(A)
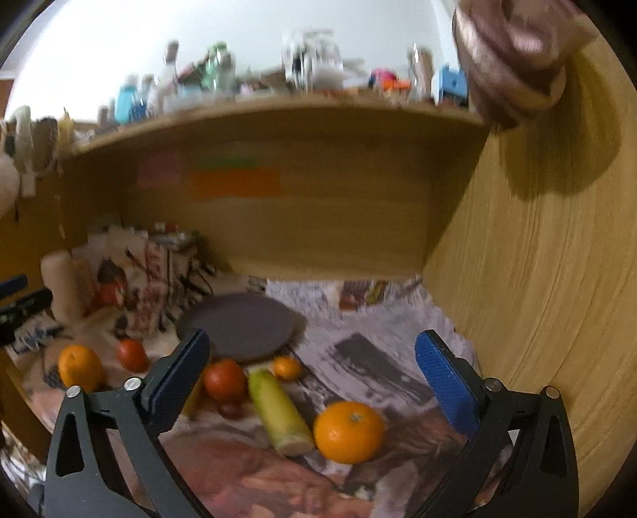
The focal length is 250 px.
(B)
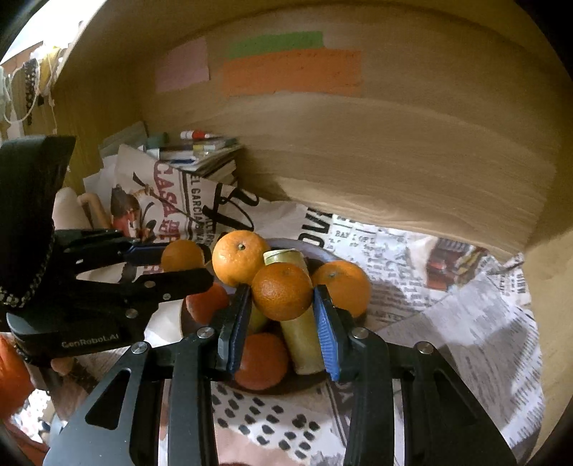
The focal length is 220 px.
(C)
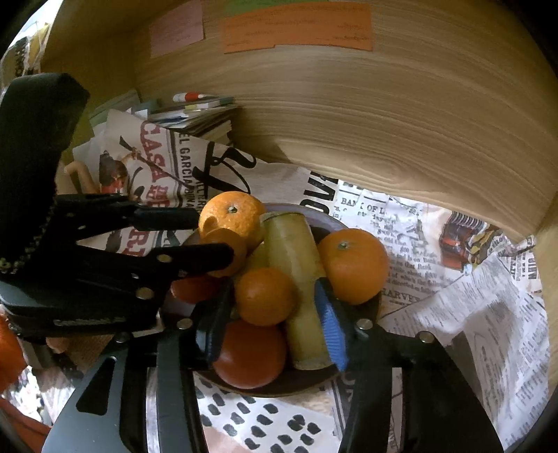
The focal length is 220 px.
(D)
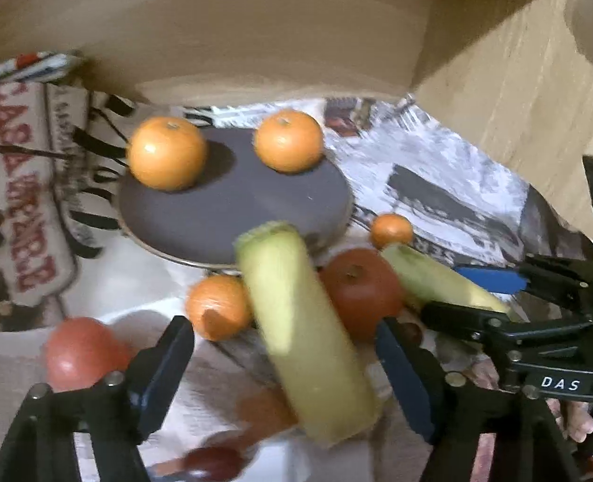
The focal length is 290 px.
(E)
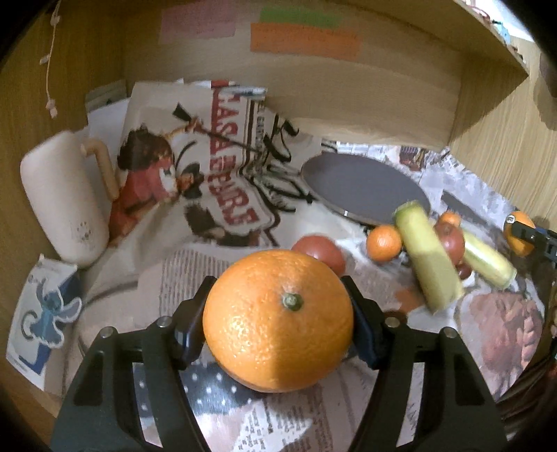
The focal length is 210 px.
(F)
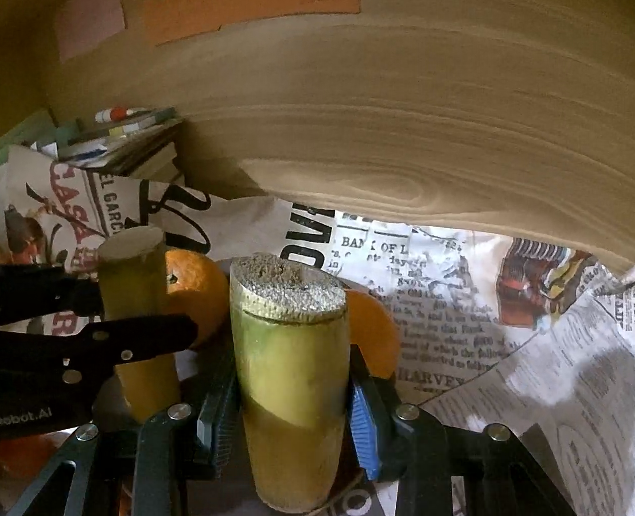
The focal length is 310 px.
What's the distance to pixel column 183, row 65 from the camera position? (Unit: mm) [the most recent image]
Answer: 238 millimetres, roughly.
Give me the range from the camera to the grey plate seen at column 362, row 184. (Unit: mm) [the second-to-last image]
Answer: I'd say 303 millimetres.
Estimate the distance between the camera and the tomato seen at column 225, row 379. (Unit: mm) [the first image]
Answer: Maybe 229 millimetres.
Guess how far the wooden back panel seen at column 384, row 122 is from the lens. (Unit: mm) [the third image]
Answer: Somewhere near 205 millimetres.
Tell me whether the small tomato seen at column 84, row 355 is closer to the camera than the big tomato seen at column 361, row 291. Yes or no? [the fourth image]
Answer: Yes.
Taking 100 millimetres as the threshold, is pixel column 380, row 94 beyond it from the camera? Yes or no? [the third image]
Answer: Yes.
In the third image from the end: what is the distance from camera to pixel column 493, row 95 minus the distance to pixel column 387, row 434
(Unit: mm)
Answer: Roughly 179 millimetres farther from the camera.
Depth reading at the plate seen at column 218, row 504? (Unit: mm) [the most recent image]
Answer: Its depth is about 116 millimetres.
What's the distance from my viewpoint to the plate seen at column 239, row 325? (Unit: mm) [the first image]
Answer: I'd estimate 388 millimetres.
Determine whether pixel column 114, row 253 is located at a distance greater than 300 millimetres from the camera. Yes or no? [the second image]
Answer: No.
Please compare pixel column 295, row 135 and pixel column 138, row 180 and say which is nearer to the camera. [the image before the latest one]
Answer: Pixel column 138, row 180 is closer.
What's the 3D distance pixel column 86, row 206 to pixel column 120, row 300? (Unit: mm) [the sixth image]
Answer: Just about 179 millimetres.
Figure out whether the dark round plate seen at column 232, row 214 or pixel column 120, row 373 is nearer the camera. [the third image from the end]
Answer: It looks like pixel column 120, row 373 is nearer.
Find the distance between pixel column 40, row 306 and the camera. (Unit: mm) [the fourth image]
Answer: Around 134 millimetres.
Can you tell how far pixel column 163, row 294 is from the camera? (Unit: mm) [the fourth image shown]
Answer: The depth is 165 millimetres.
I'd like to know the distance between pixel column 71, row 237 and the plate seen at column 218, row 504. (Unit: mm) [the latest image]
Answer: 291 millimetres or so.
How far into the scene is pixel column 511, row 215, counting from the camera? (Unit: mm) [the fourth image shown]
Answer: About 311 millimetres.
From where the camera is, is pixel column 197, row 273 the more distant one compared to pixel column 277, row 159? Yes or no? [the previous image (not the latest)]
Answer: No.
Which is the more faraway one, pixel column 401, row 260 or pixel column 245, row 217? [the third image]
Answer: The farther one is pixel column 401, row 260.
